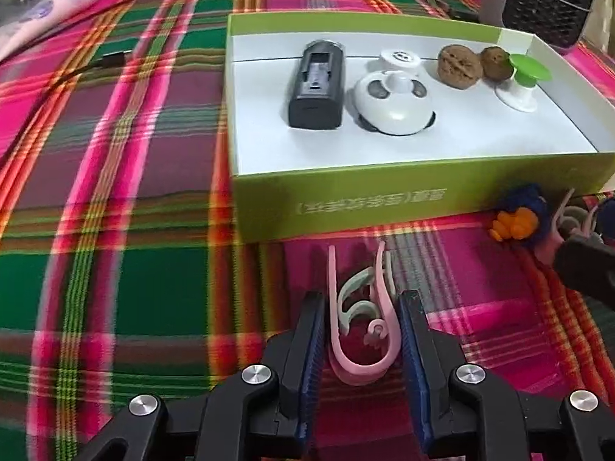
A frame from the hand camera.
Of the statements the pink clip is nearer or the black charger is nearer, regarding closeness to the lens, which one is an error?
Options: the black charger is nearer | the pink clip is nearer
the black charger is nearer
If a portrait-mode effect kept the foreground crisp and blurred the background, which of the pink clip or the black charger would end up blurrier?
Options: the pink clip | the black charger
the black charger
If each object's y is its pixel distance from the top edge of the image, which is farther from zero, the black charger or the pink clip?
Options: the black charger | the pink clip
the pink clip
